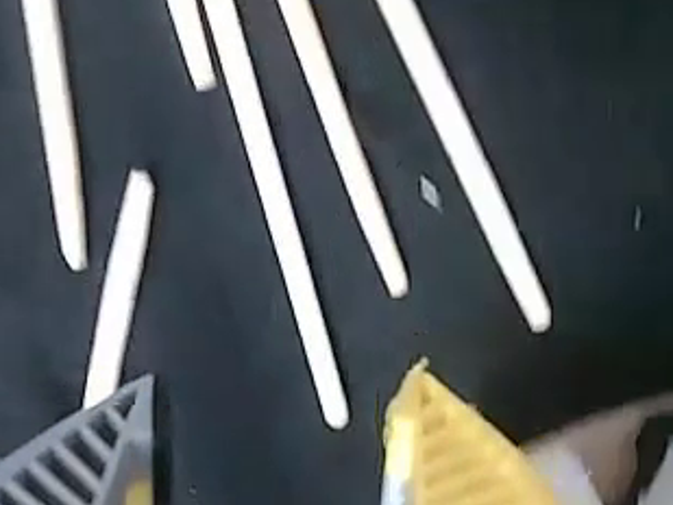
What's the camera depth reading for the point at [600, 368]? Use cm.
23.2
From the camera, how far is the point at [334, 497]? Use cm.
24.2
What depth would a depth sensor at the camera report for the point at [436, 336]? Use cm.
22.8
What depth would a depth sensor at the camera report for the point at [221, 179]? Use cm.
21.3
Does the point at [234, 240] lie beyond 10 cm of the camera?
yes
